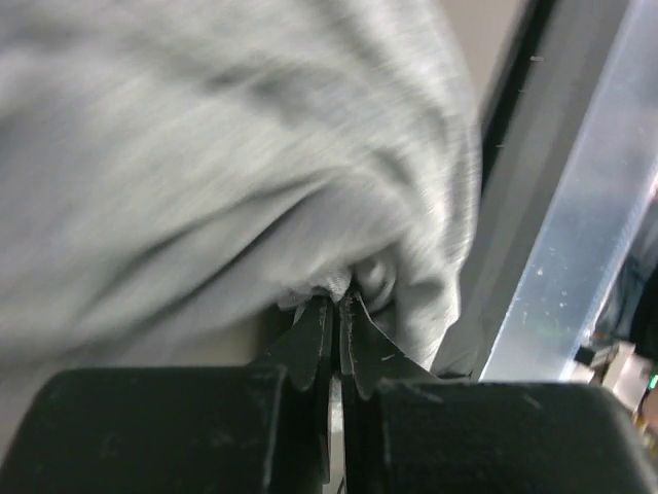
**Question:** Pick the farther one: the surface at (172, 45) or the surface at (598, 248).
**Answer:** the surface at (598, 248)

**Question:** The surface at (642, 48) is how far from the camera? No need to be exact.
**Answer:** 15 inches

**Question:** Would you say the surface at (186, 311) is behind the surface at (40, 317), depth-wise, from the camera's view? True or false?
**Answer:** true

